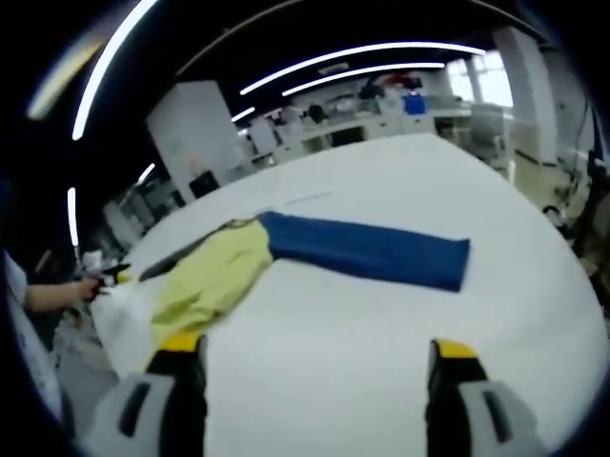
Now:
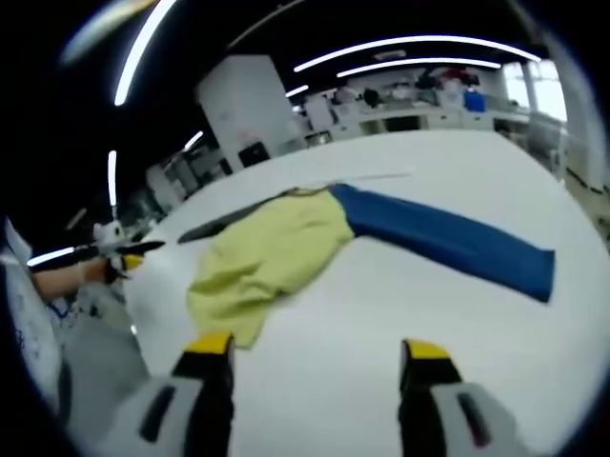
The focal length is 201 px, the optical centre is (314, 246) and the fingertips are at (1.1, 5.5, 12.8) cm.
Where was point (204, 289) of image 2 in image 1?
[163, 319]
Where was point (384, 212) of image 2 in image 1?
[301, 234]
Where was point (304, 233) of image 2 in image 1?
[235, 262]
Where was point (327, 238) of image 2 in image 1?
[250, 265]
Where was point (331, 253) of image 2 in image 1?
[254, 277]
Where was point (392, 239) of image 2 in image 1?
[304, 258]
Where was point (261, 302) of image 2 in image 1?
[203, 323]
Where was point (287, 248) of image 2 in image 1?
[222, 276]
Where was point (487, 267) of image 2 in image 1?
[395, 269]
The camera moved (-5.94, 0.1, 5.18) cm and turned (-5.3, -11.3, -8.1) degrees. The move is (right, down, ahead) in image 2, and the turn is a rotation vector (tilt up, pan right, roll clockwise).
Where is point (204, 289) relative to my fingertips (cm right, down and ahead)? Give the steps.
Match in image 1: (163, 319)
Lens distortion: too large to triangulate
Depth by eye ≈ 29.3 cm
Right of the camera ≈ -18.3 cm
Down from the camera ≈ 7.1 cm
From the fingertips = (right, down, depth) - fingertips = (-18.3, 7.1, 29.3) - (1.1, 5.5, 12.8) = (-19.4, 1.6, 16.5) cm
Would the fingertips close on that exact spot? no
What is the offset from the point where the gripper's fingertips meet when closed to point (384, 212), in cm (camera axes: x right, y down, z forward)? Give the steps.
Match in image 1: (301, 234)
Lens distortion: too large to triangulate
Depth by eye ≈ 30.3 cm
Right of the camera ≈ 11.1 cm
Down from the camera ≈ -5.5 cm
From the fingertips = (right, down, depth) - fingertips = (11.1, -5.5, 30.3) - (1.1, 5.5, 12.8) = (10.0, -11.0, 17.5) cm
Would the fingertips close on that exact spot? no
